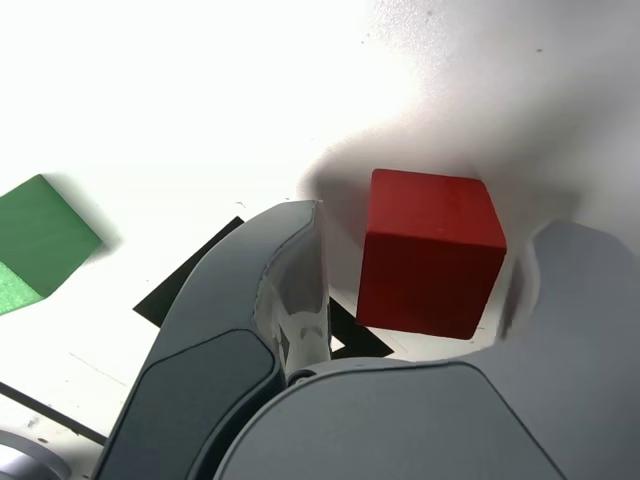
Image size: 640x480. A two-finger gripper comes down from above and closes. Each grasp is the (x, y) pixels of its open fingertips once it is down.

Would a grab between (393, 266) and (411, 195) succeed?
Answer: No

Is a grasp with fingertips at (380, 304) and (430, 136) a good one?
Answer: Yes

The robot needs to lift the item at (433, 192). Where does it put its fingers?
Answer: [[339, 268], [516, 182]]

